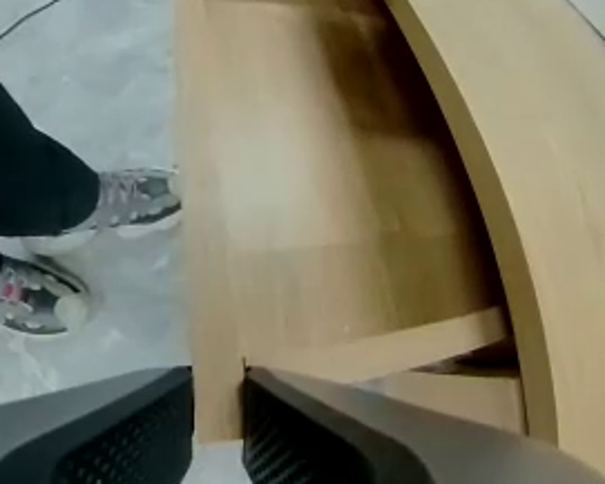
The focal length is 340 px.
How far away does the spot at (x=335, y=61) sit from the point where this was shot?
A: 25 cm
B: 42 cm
A
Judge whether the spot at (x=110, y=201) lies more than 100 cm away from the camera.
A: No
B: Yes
A
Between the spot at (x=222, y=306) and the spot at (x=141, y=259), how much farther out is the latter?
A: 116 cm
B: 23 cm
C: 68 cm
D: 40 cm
D
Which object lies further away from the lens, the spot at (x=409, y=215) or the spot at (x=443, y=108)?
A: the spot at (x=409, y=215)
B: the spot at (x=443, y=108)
A
